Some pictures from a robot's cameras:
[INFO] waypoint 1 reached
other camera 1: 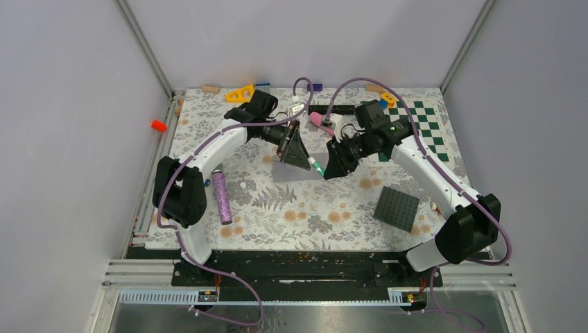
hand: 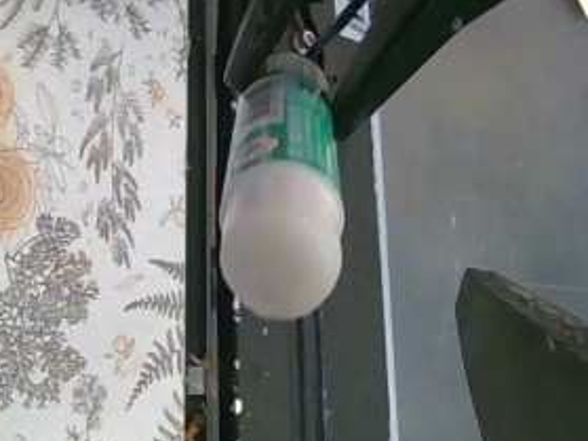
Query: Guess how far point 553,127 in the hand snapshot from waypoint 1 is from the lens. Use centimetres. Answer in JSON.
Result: {"value_cm": 78.2}
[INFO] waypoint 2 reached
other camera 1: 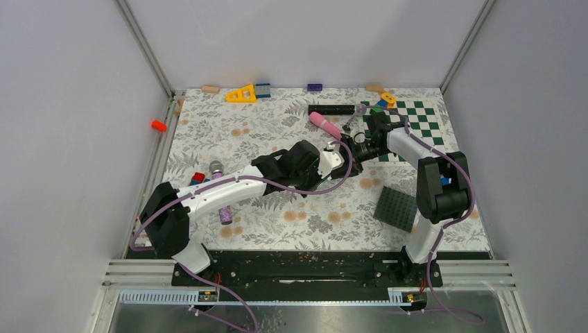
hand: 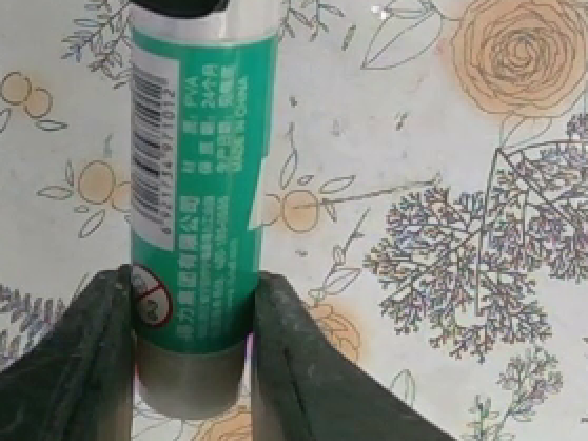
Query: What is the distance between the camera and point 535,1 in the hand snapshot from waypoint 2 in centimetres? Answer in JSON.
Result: {"value_cm": 25.9}
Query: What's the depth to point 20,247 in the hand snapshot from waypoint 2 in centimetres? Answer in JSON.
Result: {"value_cm": 27.1}
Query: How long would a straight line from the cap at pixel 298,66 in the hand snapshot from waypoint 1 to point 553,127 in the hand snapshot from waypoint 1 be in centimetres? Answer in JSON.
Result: {"value_cm": 63.9}
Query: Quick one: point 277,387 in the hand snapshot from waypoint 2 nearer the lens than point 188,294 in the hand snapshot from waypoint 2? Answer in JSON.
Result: {"value": true}
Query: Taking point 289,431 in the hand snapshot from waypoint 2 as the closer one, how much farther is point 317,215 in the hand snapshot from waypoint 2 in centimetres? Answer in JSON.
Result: {"value_cm": 18.6}
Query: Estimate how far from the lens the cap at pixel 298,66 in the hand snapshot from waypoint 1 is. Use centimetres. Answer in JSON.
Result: {"value_cm": 18.1}
